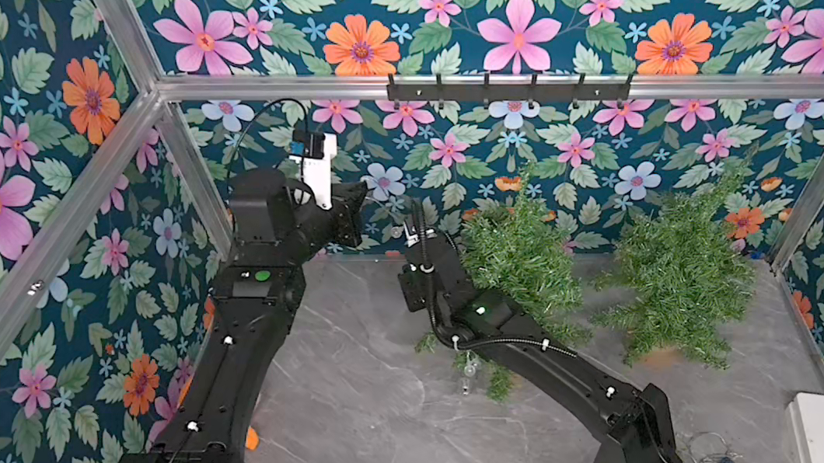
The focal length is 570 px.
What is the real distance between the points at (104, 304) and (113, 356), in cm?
8.2
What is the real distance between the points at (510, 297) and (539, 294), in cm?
8.0
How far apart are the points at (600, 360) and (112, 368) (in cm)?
81.4
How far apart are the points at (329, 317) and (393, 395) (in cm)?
22.6
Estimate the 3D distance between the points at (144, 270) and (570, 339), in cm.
73.0
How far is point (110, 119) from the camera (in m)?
0.869
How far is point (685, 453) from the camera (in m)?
0.938
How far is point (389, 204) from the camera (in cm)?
116.9
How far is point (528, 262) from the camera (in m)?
0.804
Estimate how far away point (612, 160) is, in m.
1.086
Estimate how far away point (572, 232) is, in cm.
121.6
